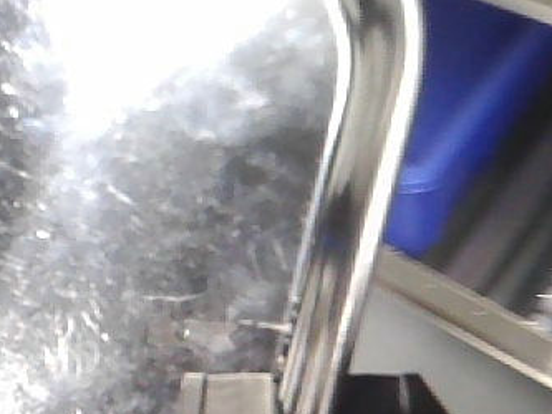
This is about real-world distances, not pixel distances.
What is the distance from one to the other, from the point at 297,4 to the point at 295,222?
0.138 feet

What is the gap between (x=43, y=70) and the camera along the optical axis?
17.0 centimetres

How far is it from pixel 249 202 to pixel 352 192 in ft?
0.082

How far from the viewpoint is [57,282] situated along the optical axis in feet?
0.534

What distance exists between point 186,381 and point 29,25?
0.094 metres

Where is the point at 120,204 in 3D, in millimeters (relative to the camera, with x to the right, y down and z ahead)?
(-31, 0, 163)

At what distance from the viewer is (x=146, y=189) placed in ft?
0.534

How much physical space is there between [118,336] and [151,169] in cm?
3.3

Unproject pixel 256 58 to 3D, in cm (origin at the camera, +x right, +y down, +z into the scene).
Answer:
(-0.4, -2.9, 15.9)

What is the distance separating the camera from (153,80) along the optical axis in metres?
0.165

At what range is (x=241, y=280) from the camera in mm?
153

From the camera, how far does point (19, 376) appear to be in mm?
160

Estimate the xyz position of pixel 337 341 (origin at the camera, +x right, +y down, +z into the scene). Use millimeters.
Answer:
(9, 19, 116)

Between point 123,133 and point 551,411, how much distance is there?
35.82 inches

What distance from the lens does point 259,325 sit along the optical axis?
150 mm

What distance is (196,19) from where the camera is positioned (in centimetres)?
16.4

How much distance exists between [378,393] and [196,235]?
0.061 meters

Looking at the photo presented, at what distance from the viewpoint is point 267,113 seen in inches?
6.20
